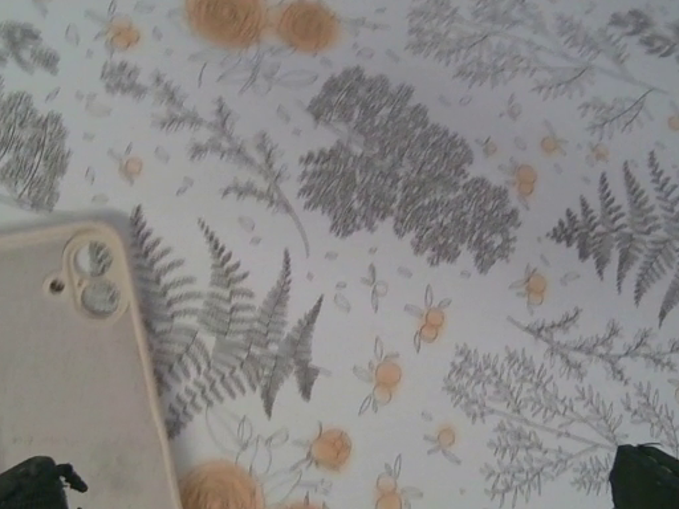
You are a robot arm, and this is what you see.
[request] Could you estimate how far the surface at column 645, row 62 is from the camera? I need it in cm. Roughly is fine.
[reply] 35 cm
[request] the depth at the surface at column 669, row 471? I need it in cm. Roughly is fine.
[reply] 8 cm
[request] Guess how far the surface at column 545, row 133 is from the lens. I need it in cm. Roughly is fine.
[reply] 32 cm
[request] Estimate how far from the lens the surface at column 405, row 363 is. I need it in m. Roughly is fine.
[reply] 0.28 m
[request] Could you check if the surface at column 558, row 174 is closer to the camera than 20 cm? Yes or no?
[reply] No
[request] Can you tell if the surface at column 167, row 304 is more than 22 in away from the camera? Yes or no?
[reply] No
